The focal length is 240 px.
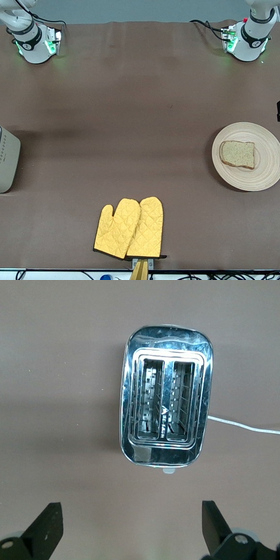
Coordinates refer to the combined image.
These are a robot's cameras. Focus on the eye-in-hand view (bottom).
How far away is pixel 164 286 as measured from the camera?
21.25 inches

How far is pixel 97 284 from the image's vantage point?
0.54 metres

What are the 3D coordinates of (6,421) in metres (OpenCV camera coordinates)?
(-0.335, 0.003, 0.603)

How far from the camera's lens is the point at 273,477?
0.62m

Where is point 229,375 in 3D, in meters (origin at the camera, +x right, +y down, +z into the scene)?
(0.222, -0.110, 0.574)

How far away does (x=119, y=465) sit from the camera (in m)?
0.62

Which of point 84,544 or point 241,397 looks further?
point 84,544

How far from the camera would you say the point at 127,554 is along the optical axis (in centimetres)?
67.6

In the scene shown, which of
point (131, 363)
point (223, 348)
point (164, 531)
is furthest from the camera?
point (164, 531)

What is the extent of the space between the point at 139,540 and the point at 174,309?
0.62 meters

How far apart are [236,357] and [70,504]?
576 millimetres

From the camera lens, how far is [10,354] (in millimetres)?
572

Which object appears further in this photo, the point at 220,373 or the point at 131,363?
the point at 220,373

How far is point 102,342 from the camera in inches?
22.30

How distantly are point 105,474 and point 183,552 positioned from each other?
1.063 feet

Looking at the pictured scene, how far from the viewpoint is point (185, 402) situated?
1.536 feet

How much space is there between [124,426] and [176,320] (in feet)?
0.98

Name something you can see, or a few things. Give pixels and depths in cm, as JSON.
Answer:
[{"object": "chrome two-slot toaster", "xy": [167, 403], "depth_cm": 41.5}]
